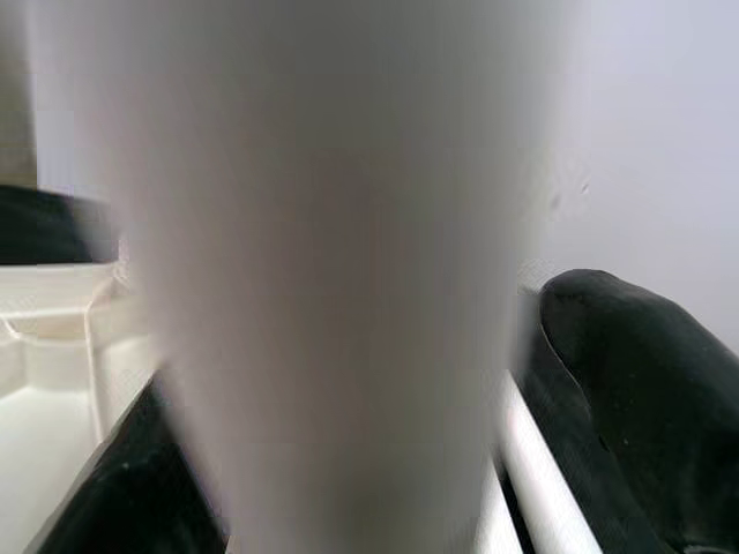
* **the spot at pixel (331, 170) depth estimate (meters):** 0.082
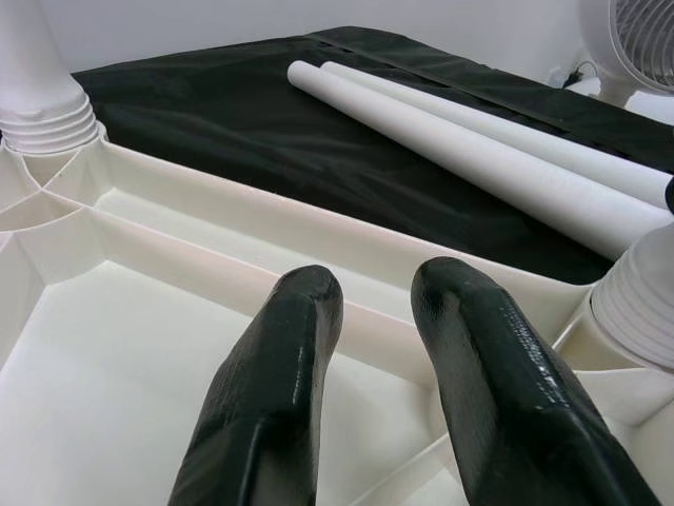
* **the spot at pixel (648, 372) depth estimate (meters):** 0.158
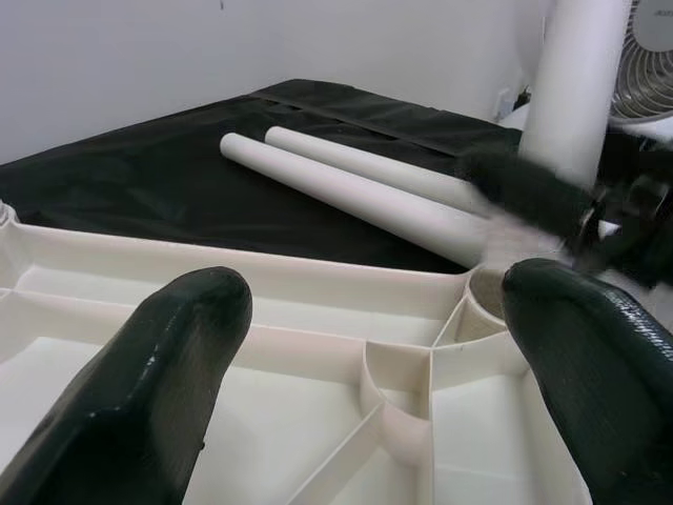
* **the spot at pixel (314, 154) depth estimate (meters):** 0.421
